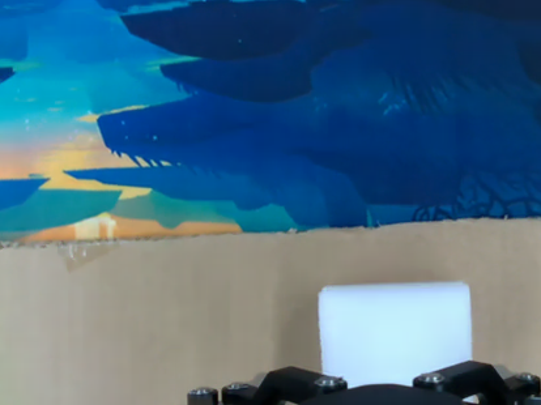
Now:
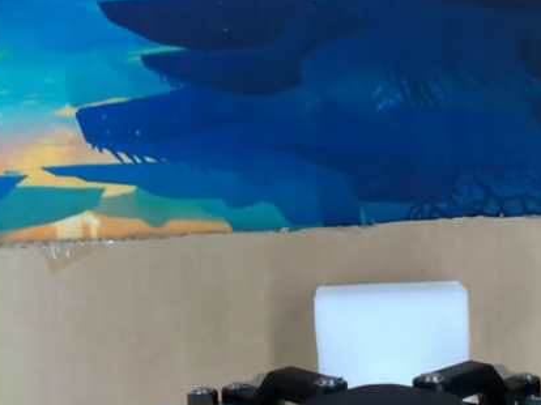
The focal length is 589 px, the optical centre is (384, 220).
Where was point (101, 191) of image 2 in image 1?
[118, 193]
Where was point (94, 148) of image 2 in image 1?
[113, 152]
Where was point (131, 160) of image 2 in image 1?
[148, 163]
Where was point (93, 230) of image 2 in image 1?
[109, 231]
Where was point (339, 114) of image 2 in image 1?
[346, 119]
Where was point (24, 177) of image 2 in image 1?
[46, 179]
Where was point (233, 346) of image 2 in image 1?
[240, 345]
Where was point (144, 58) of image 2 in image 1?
[162, 67]
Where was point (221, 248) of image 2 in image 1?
[231, 248]
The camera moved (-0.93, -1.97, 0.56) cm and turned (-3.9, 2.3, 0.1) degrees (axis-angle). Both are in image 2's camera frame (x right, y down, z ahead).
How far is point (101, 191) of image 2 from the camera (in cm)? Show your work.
In image 1: (118, 193)
Lens distortion: small
With the camera's turn undone = (118, 193) rotated by (3.9, -2.3, -0.1) degrees = (87, 152)
Parallax in y = 152 - 191 = -39 px
Pixels from centre = 152 - 220 = -68 px
Depth = (focal length * move down - pixels from centre * move ahead) / parallax = (589 * (-1.97) - (-68) * 0.56) / (-39) = (-1160.33 - (-38.08)) / (-39) = -1122.25 / (-39) = 28.8 cm
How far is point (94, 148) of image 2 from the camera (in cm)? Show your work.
In image 1: (113, 152)
Lens distortion: small
With the camera's turn undone = (113, 152) rotated by (3.9, -2.3, -0.1) degrees = (81, 110)
Parallax in y = 110 - 148 = -38 px
Pixels from centre = 110 - 220 = -110 px
Depth = (focal length * move down - pixels from centre * move ahead) / parallax = (589 * (-1.97) - (-110) * 0.56) / (-38) = (-1160.33 - (-61.6)) / (-38) = -1098.73 / (-38) = 28.9 cm
